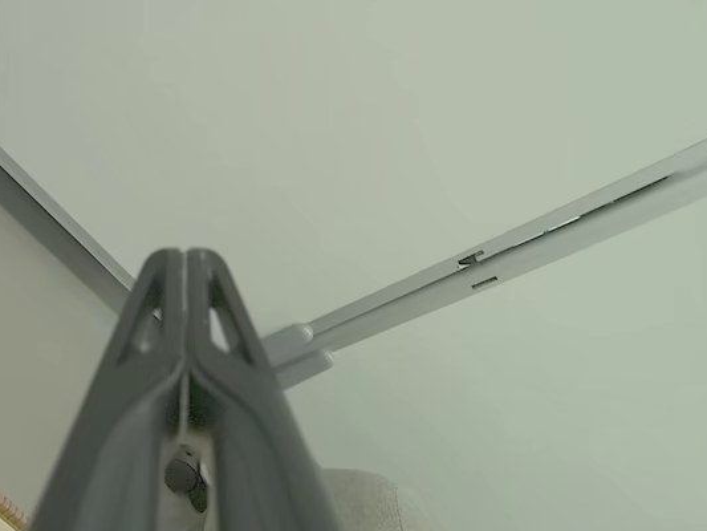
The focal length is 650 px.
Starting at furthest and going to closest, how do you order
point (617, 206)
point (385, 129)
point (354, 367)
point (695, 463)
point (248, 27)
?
point (695, 463), point (354, 367), point (617, 206), point (385, 129), point (248, 27)

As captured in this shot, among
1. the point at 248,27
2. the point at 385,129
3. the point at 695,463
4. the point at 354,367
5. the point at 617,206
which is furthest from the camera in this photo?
the point at 695,463

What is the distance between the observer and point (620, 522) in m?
1.42

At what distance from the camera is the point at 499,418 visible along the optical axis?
116.8cm

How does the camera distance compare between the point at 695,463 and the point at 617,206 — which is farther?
the point at 695,463

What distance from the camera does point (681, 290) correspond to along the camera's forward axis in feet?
3.38

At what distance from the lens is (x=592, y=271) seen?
38.86 inches

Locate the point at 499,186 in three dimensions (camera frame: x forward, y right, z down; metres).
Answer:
(0.868, 0.172, -0.098)

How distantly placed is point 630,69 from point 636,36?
1.49 inches

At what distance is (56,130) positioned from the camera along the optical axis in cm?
71.0

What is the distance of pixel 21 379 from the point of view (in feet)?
2.28

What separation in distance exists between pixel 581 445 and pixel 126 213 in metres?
0.87

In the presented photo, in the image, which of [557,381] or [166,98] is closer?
[166,98]

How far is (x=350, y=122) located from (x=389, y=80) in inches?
2.48

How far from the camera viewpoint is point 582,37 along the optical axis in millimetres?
760

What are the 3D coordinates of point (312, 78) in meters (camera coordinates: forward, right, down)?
(0.732, -0.044, -0.209)

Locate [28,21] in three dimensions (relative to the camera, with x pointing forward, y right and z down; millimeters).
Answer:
(625, -339, -264)

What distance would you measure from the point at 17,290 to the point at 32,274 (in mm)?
47

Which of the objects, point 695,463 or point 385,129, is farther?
point 695,463

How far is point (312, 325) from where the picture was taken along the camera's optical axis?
98.2cm

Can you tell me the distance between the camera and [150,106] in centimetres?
71.5

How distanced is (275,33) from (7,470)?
1.792 feet

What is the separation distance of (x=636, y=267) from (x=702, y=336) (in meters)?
0.19
